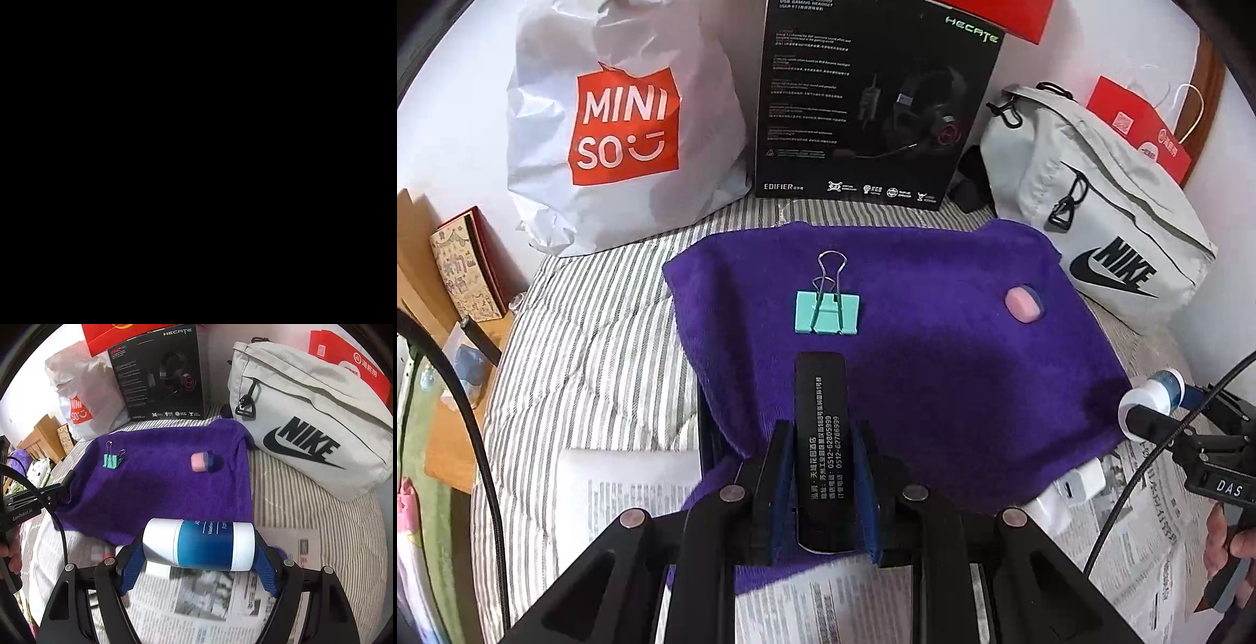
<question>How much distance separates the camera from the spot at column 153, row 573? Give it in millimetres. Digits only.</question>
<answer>141</answer>
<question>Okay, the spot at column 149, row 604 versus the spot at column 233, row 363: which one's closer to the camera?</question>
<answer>spot at column 149, row 604</answer>
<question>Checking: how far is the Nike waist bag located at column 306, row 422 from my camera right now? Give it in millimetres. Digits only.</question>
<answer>155</answer>
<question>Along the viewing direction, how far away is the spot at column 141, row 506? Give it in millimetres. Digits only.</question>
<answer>212</answer>
